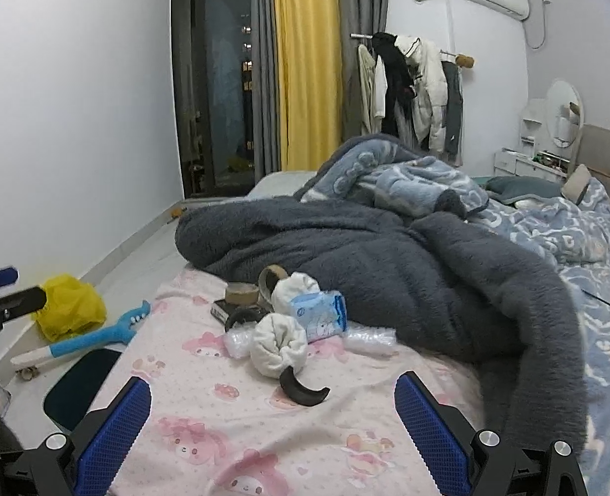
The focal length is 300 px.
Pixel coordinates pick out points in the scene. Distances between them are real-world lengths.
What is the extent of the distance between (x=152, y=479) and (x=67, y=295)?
1.117m

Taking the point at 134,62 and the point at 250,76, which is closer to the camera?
the point at 134,62

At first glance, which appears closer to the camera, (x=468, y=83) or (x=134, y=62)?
(x=134, y=62)

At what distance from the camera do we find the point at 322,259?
1.466 ft

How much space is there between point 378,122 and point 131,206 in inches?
65.04

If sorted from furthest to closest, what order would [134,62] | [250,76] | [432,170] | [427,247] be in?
1. [250,76]
2. [134,62]
3. [432,170]
4. [427,247]

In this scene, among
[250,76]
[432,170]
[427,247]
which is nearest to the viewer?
[427,247]

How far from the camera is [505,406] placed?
22.0cm

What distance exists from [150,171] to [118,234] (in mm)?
604

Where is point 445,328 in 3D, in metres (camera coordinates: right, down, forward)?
(0.178, 0.094, 0.342)

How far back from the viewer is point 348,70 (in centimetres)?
184.0

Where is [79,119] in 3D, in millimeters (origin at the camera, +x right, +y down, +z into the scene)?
(-1106, -712, 1132)

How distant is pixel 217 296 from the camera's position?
1.488ft

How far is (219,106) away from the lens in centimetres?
234.8

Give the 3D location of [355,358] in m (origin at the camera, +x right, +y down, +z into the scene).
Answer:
(0.061, 0.127, 0.335)

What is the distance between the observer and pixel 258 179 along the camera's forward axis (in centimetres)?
216.1

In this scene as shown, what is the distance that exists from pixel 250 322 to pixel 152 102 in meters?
2.170

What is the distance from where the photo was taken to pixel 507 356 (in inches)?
11.10

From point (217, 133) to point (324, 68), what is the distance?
1.090m

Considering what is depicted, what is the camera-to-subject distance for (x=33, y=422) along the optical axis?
54.2 cm

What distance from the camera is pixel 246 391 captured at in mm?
282

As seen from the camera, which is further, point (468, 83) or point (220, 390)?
point (468, 83)

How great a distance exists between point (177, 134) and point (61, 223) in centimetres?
151.8
